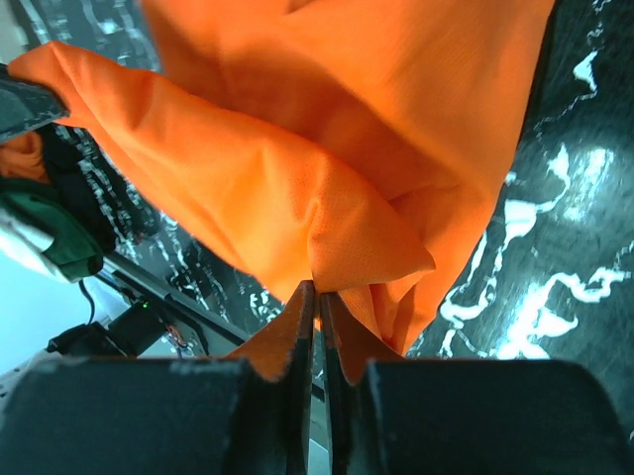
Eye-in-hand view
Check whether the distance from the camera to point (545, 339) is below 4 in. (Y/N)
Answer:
N
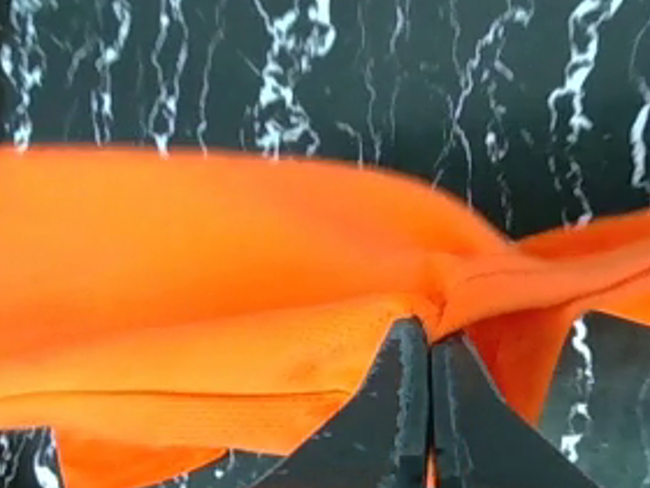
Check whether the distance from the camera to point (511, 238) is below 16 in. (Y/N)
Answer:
N
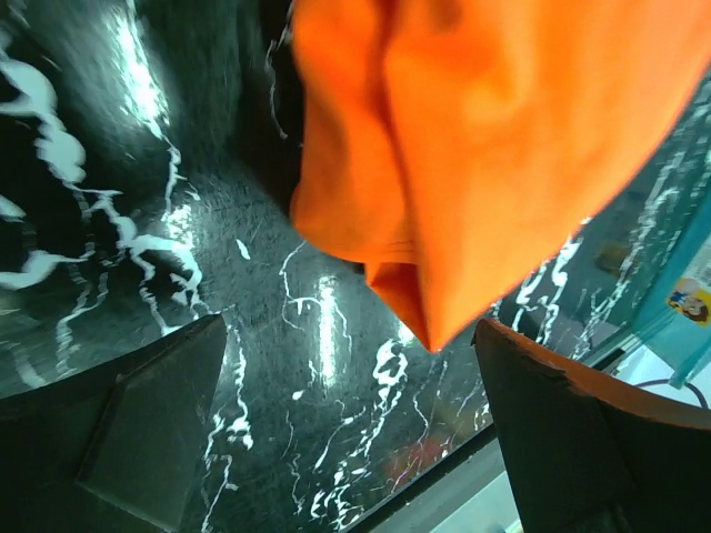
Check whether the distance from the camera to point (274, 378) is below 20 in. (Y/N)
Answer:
Y
